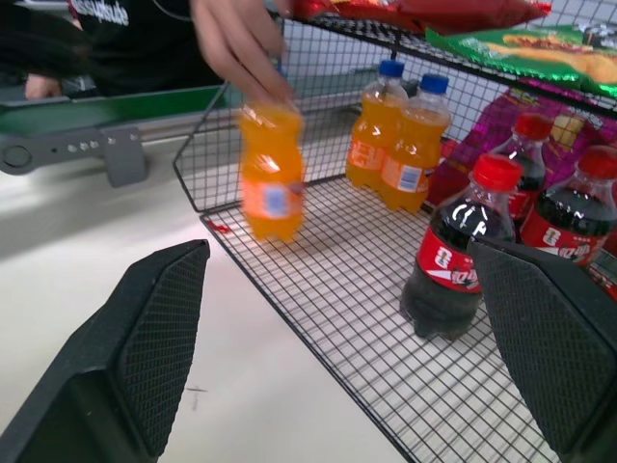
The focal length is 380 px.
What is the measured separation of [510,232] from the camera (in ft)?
0.881

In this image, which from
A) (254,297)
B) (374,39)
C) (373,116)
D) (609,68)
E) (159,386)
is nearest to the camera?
(159,386)

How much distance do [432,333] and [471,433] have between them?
0.080 m

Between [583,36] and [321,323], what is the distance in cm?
28.2

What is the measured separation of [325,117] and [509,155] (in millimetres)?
341

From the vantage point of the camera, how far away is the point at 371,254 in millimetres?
425

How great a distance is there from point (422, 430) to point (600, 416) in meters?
0.237

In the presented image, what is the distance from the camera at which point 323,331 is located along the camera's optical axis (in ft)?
1.071

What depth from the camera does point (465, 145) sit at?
1.556 ft

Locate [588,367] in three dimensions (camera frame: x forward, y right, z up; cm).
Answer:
(6.1, 4.7, -2.2)

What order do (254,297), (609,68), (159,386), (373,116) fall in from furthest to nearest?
(373,116) → (254,297) → (609,68) → (159,386)

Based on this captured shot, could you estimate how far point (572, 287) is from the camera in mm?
69

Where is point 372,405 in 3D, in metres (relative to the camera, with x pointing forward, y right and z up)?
(0.277, 0.051, -0.128)

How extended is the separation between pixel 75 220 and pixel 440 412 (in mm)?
407

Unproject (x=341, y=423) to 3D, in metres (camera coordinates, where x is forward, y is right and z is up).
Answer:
(0.262, 0.027, -0.134)

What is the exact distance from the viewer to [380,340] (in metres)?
0.327

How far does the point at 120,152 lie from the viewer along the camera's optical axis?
0.436 meters

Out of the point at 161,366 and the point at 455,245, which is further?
the point at 455,245

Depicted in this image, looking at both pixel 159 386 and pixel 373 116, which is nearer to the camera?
pixel 159 386

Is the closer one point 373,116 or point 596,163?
point 596,163

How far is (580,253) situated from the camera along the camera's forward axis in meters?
0.308

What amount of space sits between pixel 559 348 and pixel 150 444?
0.245ft

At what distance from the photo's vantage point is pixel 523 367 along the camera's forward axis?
0.078 metres
